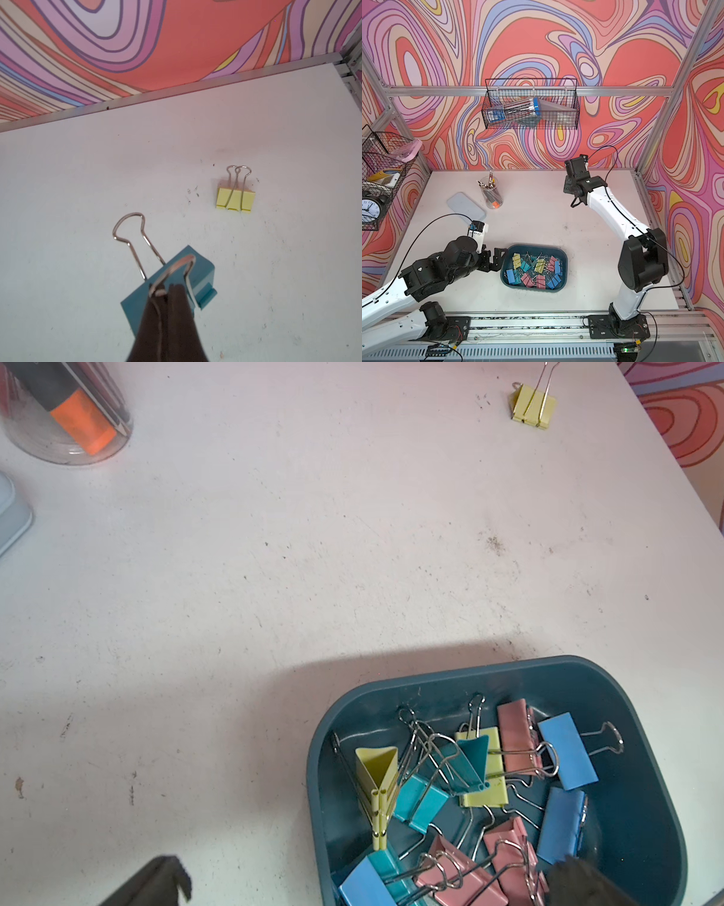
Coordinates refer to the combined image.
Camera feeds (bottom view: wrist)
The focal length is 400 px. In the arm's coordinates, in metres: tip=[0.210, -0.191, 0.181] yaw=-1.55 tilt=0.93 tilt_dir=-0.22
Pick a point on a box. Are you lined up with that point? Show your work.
Box: at (653, 800)
Where the gripper would land if lowered vertically: (278, 861)
Gap right in the picture ~ 0.253 m
Gap up in the picture ~ 0.035 m
Picture right, in the arm's axes = (cos(yaw), sin(yaw)) = (cos(-1.55), sin(-1.55)) = (0.021, -1.000)
Picture up, in the arm's axes = (-sin(yaw), cos(yaw)) = (1.000, 0.021)
Move = gap right * picture right + gap up * picture up = 0.253 * (0.021, -1.000) + 0.035 * (1.000, 0.021) = (0.040, -0.252) m
Target = tip + move = (0.210, -0.191) + (0.040, -0.252) = (0.250, -0.443) m
Distance to move = sqrt(0.040**2 + (-0.252)**2) = 0.255 m
Lined up (within 0.02 m)? 0.255 >= 0.02, so no
